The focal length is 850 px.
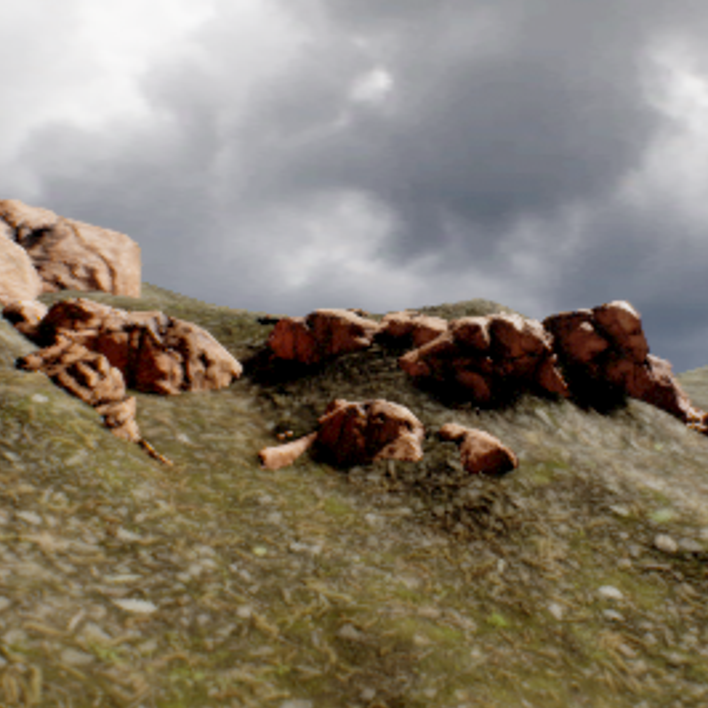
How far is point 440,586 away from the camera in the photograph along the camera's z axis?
3935cm

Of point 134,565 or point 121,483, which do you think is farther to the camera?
point 121,483

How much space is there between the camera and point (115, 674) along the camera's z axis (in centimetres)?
3188

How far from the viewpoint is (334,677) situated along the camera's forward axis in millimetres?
33106

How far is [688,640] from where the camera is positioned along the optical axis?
37341mm

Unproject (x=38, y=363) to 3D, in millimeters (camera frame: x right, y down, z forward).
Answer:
(-17150, 195, 51293)

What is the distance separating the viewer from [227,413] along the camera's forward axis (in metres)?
56.4

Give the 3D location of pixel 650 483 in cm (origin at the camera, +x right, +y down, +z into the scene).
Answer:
(1810, 768, 5035)

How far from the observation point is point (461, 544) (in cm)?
4306

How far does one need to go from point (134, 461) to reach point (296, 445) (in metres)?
10.0

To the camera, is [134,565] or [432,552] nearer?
[134,565]

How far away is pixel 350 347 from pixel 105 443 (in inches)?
848

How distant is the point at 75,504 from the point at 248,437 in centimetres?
1393

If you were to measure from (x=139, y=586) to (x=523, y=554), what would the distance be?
1748cm

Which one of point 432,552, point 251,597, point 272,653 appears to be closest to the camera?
point 272,653

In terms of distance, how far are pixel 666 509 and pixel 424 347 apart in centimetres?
1966

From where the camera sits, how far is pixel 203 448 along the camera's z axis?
50713 mm

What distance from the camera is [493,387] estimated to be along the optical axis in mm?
56329

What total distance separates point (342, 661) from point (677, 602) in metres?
16.5

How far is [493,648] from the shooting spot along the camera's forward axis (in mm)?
35329

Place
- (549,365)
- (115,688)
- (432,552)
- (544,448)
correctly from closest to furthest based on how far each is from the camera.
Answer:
(115,688) → (432,552) → (544,448) → (549,365)

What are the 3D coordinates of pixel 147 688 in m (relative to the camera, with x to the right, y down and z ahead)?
(-6.58, 11.05, 31.65)

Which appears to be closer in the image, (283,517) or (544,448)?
(283,517)
